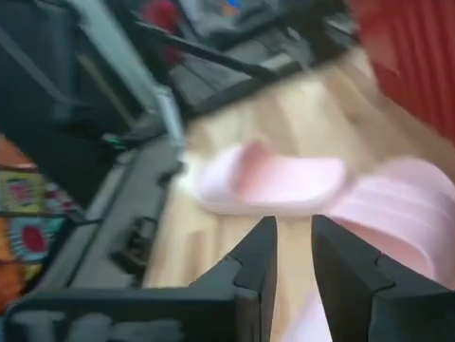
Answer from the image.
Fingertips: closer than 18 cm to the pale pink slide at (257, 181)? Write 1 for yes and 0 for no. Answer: 0
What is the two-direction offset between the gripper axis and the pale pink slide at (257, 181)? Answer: 2.1 cm left, then 9.6 cm down
